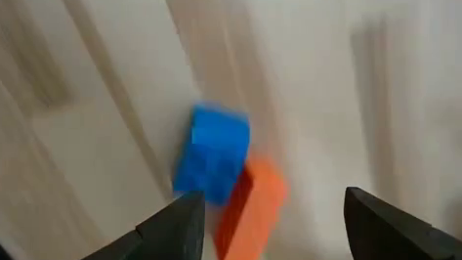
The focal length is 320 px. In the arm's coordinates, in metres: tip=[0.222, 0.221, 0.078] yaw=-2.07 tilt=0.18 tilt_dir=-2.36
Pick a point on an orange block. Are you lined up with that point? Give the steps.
Orange block: at (251, 215)
Where the gripper would land: (241, 134)
Offset right in the image ≈ 0.003 m
Offset up in the image ≈ -0.042 m
Image right, in the arm's axes = (cos(yaw), sin(yaw)) = (cos(-2.07), sin(-2.07)) = (-0.479, -0.878)
Image up, in the arm's axes = (-sin(yaw), cos(yaw)) = (0.878, -0.479)
Move = offset right * image right + offset up * image up = 0.003 * (-0.479, -0.878) + (-0.042) * (0.878, -0.479) = (-0.038, 0.017) m
Goal = tip + move = (0.222, 0.221) + (-0.038, 0.017) = (0.184, 0.238) m
Length of the move = sqrt((-0.038)^2 + 0.017^2) = 0.042 m
Lined up (within 0.02 m)? 0.042 >= 0.02, so no
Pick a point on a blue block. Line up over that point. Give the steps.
Blue block: at (212, 152)
Where the gripper would land: (241, 134)
Offset right in the image ≈ -0.016 m
Offset up in the image ≈ -0.006 m
Image right, in the arm's axes = (cos(yaw), sin(yaw)) = (cos(-2.07), sin(-2.07)) = (-0.479, -0.878)
Image up, in the arm's axes = (-sin(yaw), cos(yaw)) = (0.878, -0.479)
Move = offset right * image right + offset up * image up = -0.016 * (-0.479, -0.878) + (-0.006) * (0.878, -0.479) = (0.002, 0.017) m
Goal = tip + move = (0.222, 0.221) + (0.002, 0.017) = (0.224, 0.238) m
Length of the move = sqrt(0.002^2 + 0.017^2) = 0.017 m
Lined up before moving (within 0.02 m)? 0.017 < 0.02, so yes
